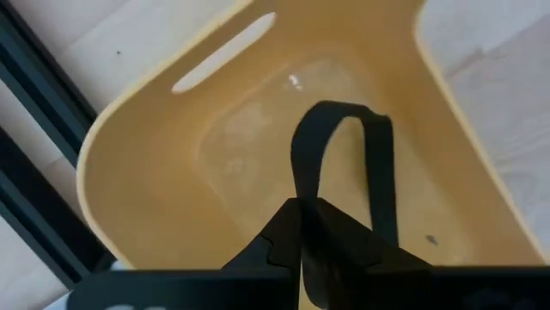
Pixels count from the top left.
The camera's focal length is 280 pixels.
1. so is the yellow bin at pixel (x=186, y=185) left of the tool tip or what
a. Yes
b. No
a
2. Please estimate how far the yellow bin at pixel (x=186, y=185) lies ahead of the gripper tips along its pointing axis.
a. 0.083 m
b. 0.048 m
b
